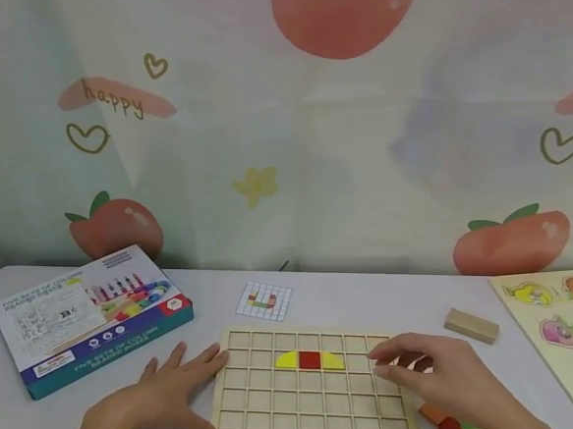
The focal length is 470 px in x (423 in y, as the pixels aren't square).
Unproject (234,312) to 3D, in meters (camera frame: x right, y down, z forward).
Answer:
(-0.073, 0.151, 0.650)

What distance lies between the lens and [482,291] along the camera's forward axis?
2.285 feet

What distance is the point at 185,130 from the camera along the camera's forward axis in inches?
22.65

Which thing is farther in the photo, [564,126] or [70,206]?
[70,206]

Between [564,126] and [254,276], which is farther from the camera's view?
[254,276]

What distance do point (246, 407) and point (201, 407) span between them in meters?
0.051

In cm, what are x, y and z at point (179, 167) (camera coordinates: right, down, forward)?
(-14.4, -6.9, 62.3)

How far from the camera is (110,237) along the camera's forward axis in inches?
28.11

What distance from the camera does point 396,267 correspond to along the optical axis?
2.481 feet

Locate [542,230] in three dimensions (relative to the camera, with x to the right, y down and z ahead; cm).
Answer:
(35.5, 2.6, 70.6)

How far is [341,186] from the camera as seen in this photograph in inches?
25.58

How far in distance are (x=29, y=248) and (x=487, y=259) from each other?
703mm

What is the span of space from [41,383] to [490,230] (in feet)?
2.068

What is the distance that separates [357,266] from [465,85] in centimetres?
33.0

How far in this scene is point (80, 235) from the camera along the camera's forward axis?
0.706 metres

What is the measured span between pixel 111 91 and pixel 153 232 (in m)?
0.258

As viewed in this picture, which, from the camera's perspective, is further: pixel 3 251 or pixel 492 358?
pixel 3 251

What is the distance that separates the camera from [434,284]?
710 millimetres

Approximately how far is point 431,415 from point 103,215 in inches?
20.48

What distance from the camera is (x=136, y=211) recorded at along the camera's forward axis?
697mm

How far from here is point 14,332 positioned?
57.0 centimetres
